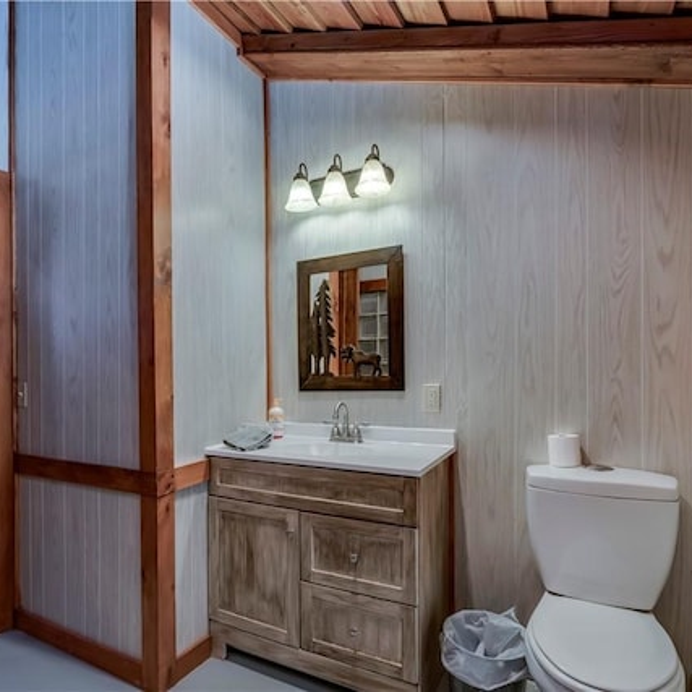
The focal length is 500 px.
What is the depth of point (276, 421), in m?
2.637
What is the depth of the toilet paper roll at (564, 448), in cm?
198.2
